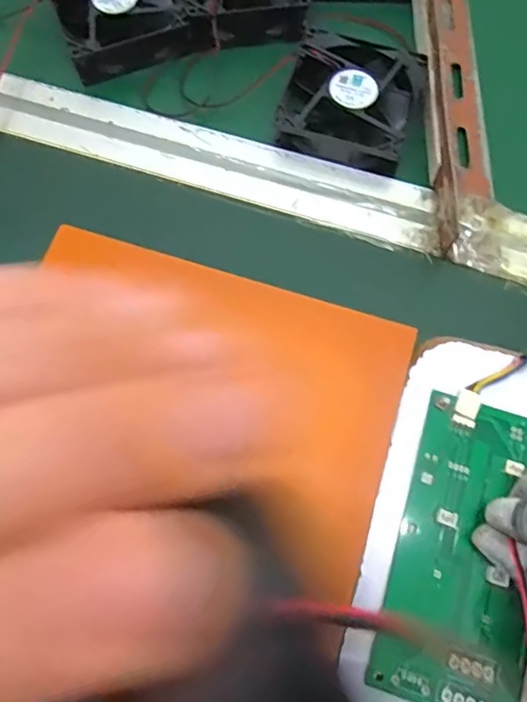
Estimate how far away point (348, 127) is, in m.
0.350
